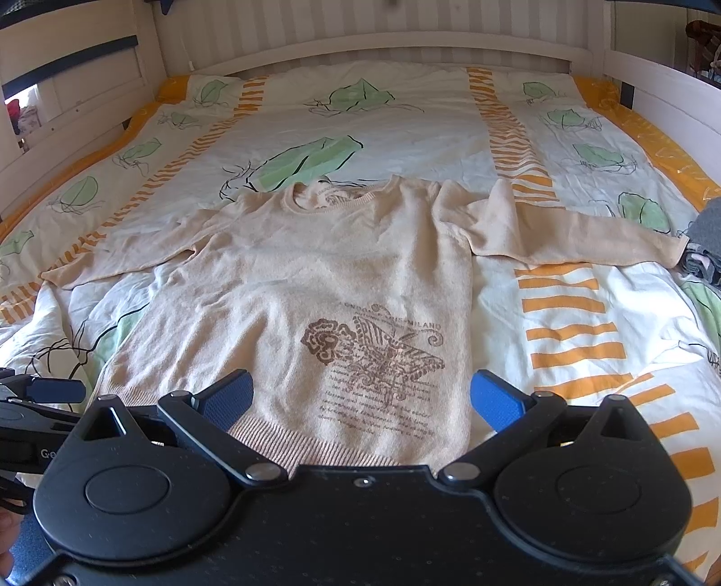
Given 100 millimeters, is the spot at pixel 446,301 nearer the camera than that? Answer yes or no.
no
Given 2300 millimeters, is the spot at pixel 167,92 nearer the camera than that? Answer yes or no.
yes
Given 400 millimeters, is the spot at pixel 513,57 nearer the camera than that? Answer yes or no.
no
